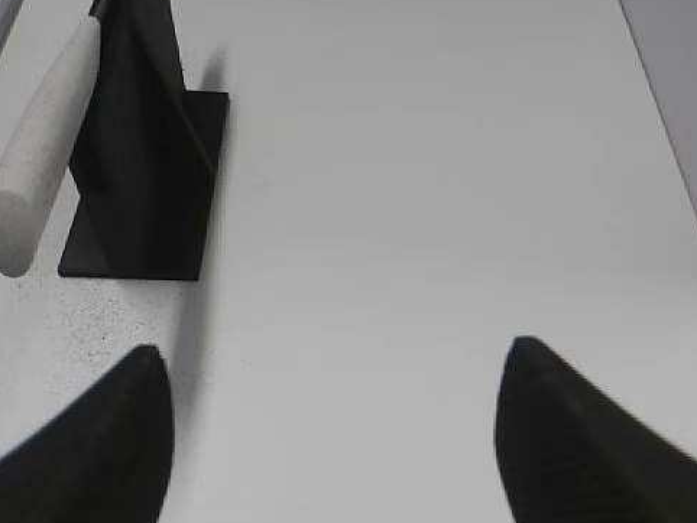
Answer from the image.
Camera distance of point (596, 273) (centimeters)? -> Approx. 41.8 centimeters.
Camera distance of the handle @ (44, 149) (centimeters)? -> Approx. 25.8 centimeters.
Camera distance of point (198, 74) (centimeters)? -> Approx. 50.4 centimeters.
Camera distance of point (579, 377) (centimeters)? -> Approx. 10.4 centimeters.
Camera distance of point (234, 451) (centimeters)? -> Approx. 34.9 centimeters.
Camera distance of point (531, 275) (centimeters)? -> Approx. 41.5 centimeters.
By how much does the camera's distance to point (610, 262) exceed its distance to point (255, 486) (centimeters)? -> Approx. 8.2 centimeters.
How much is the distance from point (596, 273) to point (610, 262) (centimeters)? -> Approx. 1.3 centimeters.
